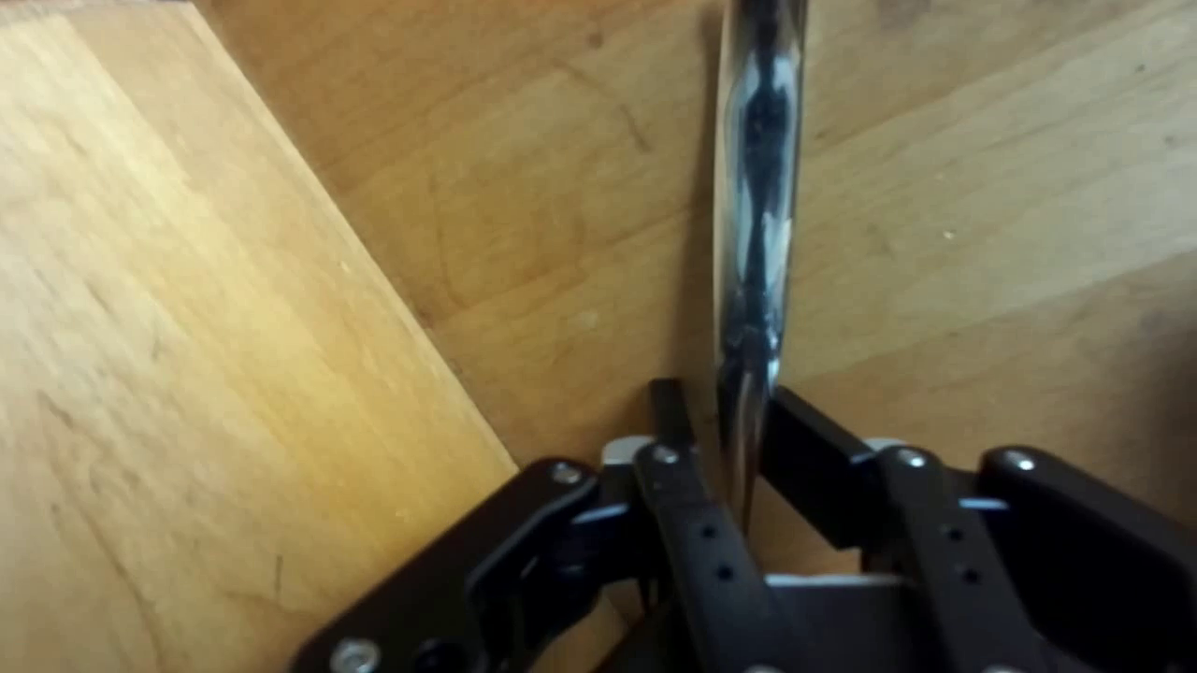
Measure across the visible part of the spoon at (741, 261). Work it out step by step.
Real size ≈ 1.4 cm
Opposite edges: (713, 260), (787, 264)
Size in the image = √((787 − 713)² + (264 − 260)²) = 74 px
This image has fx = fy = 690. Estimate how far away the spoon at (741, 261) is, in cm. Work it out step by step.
Distance from the camera = focal length × real size ÷ size in the image = 690 × 1.4 ÷ 74 = 13.1 cm
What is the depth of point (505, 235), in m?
0.155
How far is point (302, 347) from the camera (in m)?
0.134
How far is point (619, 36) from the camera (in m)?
0.132
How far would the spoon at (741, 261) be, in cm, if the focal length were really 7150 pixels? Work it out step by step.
Distance from the camera = focal length × real size ÷ size in the image = 7150 × 1.4 ÷ 74 = 135.3 cm
